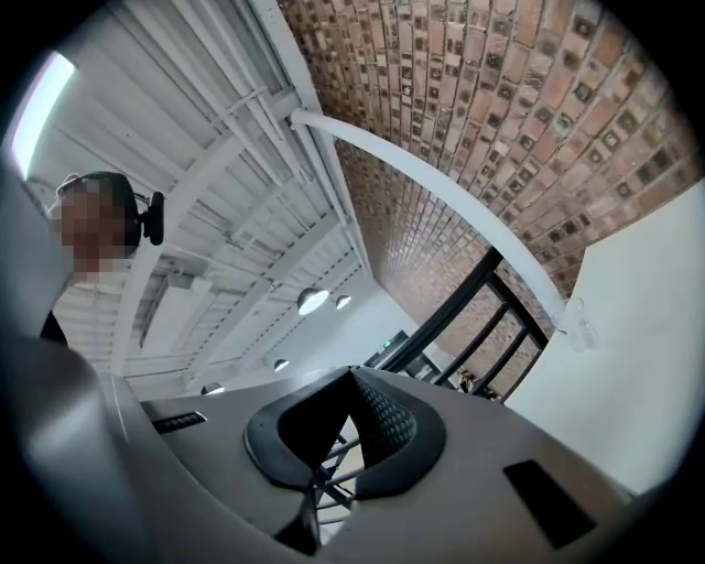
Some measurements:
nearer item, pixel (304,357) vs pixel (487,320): Pixel (487,320)
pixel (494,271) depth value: 0.68 meters
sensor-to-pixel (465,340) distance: 2.33 meters
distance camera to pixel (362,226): 2.54 meters
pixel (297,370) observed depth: 5.13 meters
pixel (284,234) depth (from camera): 2.54 meters
